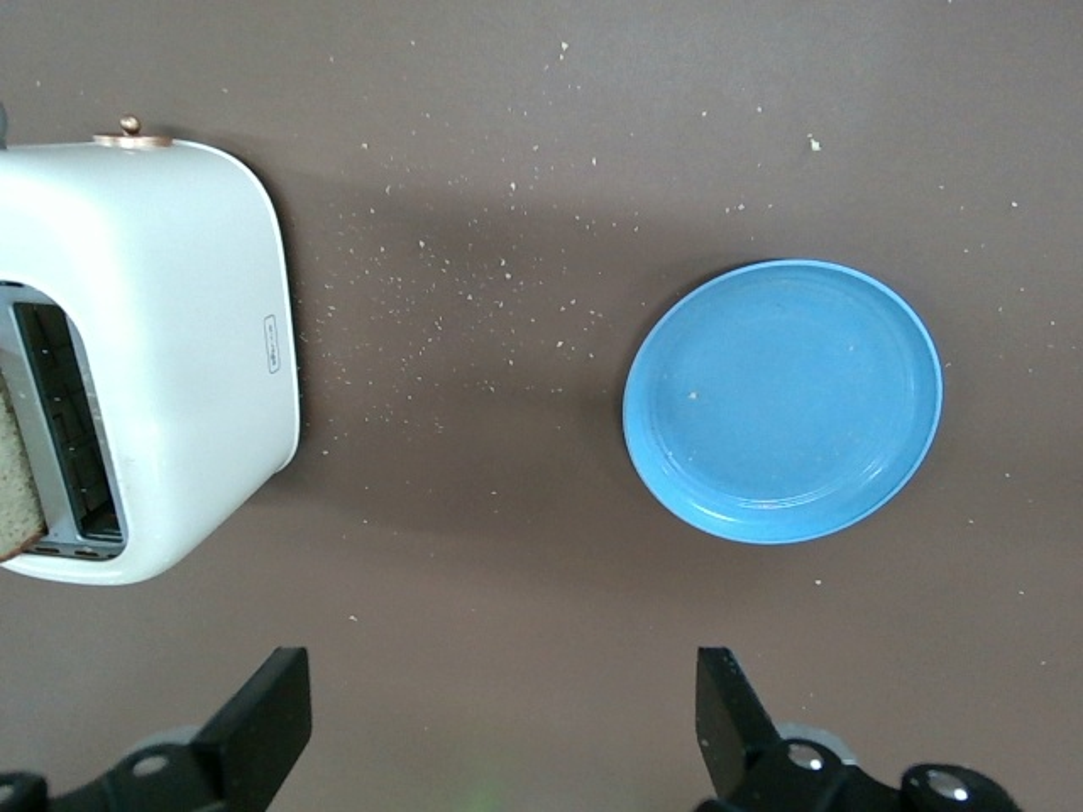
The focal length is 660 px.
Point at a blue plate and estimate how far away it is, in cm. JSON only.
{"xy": [780, 398], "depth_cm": 43.4}
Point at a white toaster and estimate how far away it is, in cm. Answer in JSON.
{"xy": [151, 356], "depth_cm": 30.9}
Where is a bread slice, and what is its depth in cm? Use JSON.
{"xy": [16, 484], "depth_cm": 32.9}
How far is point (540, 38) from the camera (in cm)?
37.0
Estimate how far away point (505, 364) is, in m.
0.45
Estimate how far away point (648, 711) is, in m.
0.57
